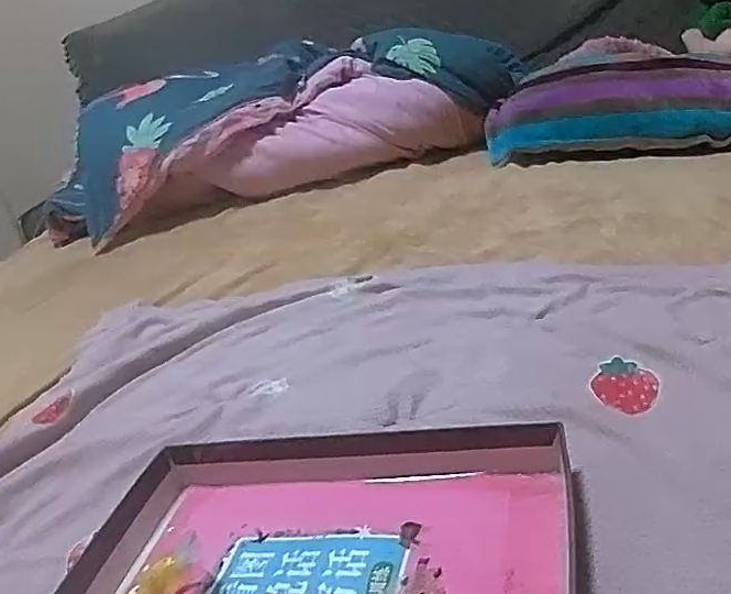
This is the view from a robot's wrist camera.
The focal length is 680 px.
Of the spot at (19, 64) and the spot at (506, 197), the one in front from the camera's view is the spot at (506, 197).
Of the pair the spot at (369, 297) and the spot at (61, 333), the one farther out is the spot at (61, 333).
The camera is separated from the spot at (440, 20) by 6.4 feet.
